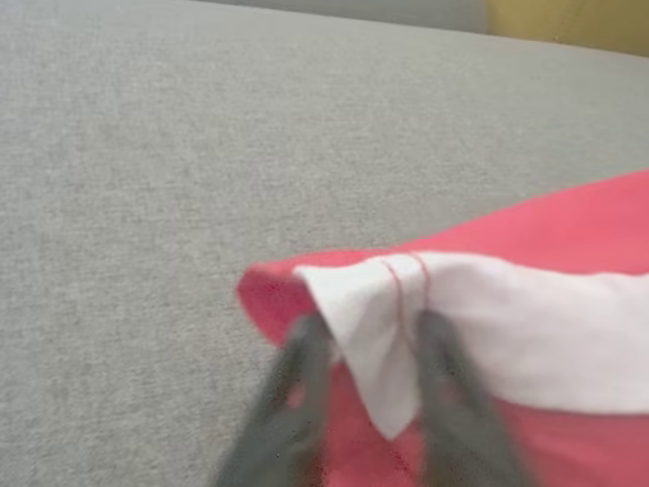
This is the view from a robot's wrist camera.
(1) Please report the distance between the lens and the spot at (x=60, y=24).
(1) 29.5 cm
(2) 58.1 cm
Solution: (1) 29.5 cm
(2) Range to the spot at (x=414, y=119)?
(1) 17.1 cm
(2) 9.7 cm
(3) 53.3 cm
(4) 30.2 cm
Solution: (4) 30.2 cm
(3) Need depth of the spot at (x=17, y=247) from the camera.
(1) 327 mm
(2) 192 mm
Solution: (2) 192 mm
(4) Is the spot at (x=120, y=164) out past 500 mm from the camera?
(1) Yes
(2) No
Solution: (2) No
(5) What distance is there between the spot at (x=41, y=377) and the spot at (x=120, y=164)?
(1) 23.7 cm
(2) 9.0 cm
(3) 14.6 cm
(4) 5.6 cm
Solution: (2) 9.0 cm
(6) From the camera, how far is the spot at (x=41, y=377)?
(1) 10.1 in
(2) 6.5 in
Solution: (2) 6.5 in
